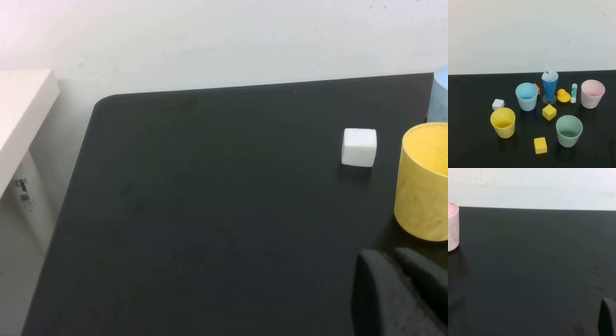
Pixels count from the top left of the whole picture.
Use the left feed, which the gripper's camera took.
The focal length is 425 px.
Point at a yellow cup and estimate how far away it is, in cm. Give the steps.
Pixel: (424, 182)
Edges: (421, 123), (421, 239)
Span in the image = 239 − 123 = 116 px
Physical span ≈ 10.5 cm
Depth = focal length × physical span ÷ span in the image = 425 × 10.5 ÷ 116 = 38.5 cm
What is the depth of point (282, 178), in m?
0.47
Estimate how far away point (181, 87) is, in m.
0.65
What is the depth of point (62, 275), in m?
0.39
